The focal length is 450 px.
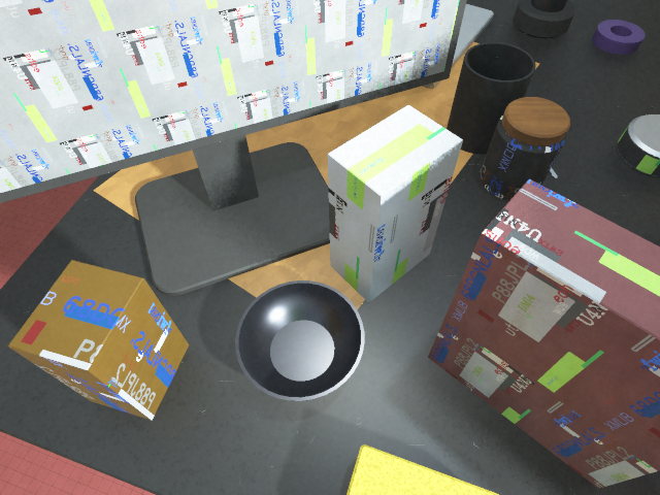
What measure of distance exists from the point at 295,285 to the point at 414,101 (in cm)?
36.2

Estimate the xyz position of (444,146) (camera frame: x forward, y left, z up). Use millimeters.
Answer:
(353, -91, 79)

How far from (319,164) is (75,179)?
27.8 centimetres

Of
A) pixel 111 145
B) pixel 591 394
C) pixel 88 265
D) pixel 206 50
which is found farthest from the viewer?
pixel 111 145

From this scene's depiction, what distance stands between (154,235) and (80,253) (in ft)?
0.28

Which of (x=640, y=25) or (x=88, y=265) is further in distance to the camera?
(x=640, y=25)

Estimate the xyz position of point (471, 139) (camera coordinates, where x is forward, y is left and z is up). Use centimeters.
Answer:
(56.7, -18.0, 13.7)

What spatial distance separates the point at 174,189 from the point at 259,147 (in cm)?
12.5

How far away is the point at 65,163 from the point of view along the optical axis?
38.9 centimetres

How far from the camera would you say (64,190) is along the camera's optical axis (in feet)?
5.33

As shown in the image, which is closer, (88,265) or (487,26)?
(88,265)

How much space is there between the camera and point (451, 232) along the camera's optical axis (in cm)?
50.9

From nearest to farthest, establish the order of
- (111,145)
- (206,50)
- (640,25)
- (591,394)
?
(591,394) → (206,50) → (111,145) → (640,25)

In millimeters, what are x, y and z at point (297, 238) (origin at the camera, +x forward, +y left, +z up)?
(494, 36, 10)

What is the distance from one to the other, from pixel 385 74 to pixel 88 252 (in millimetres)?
376

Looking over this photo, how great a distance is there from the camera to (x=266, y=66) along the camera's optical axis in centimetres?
39.4

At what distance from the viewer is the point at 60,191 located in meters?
1.62

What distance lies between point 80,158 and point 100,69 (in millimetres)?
87

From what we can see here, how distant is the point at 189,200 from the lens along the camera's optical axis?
52.9 cm

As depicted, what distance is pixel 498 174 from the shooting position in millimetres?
509

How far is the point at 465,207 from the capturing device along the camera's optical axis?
0.53m

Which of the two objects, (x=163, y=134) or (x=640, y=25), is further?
(x=640, y=25)

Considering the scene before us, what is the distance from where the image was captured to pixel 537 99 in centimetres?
48.5
